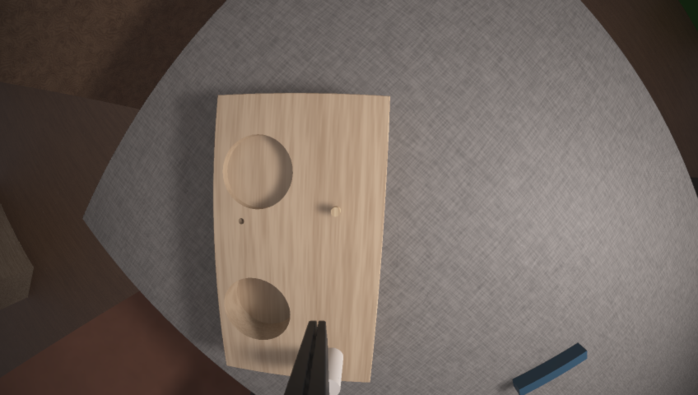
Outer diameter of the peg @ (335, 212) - 6 mm
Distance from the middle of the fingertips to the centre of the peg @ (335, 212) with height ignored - 36 mm
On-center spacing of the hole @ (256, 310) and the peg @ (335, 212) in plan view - 98 mm
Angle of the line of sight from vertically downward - 6°
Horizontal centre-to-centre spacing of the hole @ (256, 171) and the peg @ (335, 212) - 60 mm
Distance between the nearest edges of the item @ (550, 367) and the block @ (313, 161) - 158 mm
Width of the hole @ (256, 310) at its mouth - 53 mm
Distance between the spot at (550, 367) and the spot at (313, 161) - 307 mm
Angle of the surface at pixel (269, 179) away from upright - 90°
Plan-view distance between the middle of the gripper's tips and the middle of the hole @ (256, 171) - 82 mm
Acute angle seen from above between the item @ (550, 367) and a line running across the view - 22°
